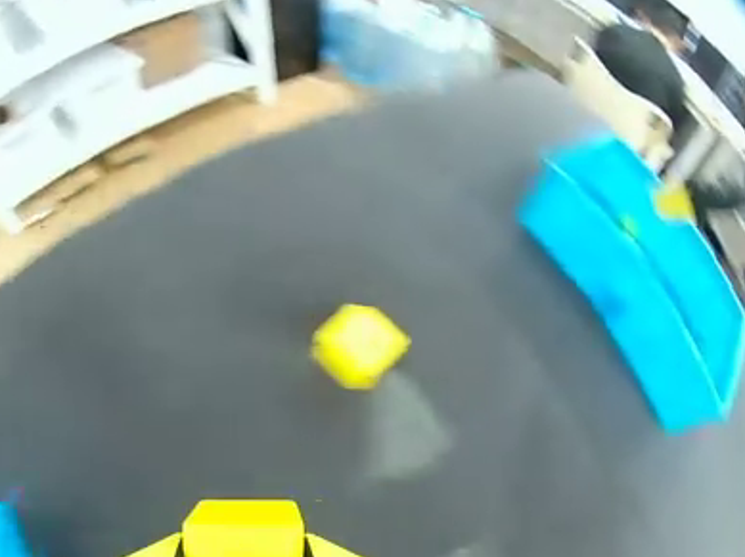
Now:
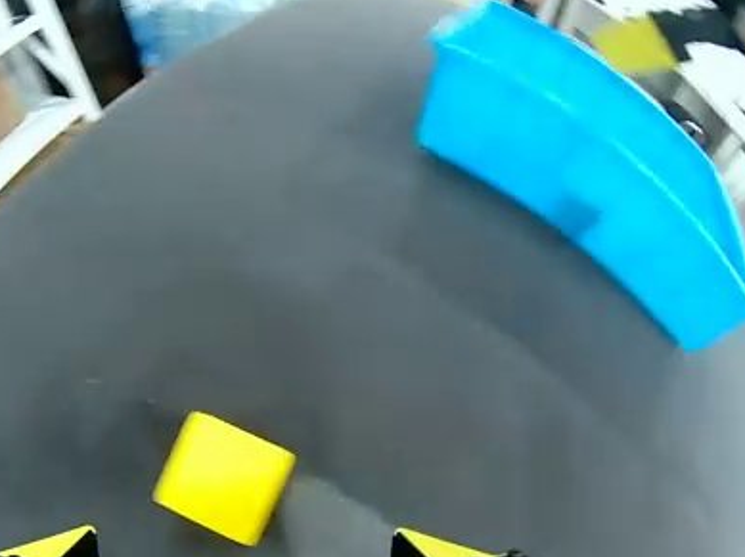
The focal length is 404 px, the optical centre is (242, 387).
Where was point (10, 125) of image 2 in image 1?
[188, 66]
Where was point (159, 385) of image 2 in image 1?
[326, 294]
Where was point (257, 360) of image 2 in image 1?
[385, 303]
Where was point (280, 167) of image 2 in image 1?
[431, 204]
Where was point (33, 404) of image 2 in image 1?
[240, 275]
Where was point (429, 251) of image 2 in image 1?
[501, 288]
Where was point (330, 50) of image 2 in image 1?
[488, 133]
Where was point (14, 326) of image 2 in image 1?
[237, 226]
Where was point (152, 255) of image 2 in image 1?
[341, 223]
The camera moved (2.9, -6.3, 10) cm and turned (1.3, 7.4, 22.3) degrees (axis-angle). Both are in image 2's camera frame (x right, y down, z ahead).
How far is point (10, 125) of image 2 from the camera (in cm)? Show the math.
Same point in image 1: (188, 66)
Lens distortion: too large to triangulate
Depth: about 101.1 cm
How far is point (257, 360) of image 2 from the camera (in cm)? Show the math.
Same point in image 1: (385, 303)
Lens distortion: too large to triangulate
Depth: about 15.5 cm
